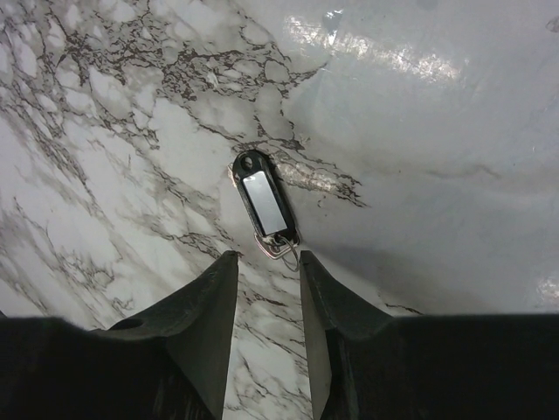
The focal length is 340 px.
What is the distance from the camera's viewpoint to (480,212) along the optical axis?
0.396 ft

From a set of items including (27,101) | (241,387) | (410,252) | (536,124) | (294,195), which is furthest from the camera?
(27,101)

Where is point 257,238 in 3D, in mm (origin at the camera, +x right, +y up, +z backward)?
(-13, -14, -177)

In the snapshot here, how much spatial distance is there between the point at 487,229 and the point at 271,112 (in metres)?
0.098

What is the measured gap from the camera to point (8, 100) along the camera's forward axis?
272 millimetres

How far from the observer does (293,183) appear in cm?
15.8

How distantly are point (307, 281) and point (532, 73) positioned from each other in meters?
0.093

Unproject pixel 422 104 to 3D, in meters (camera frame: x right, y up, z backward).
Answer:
(0.050, 0.038, -0.120)

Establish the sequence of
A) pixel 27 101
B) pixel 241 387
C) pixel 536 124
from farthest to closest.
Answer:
1. pixel 27 101
2. pixel 241 387
3. pixel 536 124

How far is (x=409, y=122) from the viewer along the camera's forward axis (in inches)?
4.89

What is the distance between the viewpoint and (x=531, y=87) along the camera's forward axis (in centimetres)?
10.3

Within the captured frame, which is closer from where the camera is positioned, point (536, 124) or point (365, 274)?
point (536, 124)

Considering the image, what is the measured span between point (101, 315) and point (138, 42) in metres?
0.234

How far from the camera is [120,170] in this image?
22.3cm

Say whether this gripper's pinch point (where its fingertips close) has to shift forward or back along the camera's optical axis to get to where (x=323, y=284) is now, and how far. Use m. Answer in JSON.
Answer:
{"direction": "back", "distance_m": 0.049}

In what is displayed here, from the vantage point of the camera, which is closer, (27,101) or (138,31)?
(138,31)

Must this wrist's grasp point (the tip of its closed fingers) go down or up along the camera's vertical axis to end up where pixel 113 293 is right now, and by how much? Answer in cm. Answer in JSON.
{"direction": "down", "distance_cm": 4.7}

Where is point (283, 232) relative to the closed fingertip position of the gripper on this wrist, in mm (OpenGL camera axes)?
(7, 10, -16)

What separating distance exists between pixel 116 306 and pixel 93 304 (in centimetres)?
3.8

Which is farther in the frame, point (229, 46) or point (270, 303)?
point (270, 303)

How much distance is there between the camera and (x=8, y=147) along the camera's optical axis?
11.71 inches

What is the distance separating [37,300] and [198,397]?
15.53 inches

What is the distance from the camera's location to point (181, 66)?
17.1 centimetres

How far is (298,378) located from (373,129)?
144 millimetres

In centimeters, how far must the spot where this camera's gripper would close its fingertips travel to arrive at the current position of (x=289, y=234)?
2.0

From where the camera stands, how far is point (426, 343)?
0.032m

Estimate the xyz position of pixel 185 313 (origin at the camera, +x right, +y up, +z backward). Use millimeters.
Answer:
(-23, -24, -81)
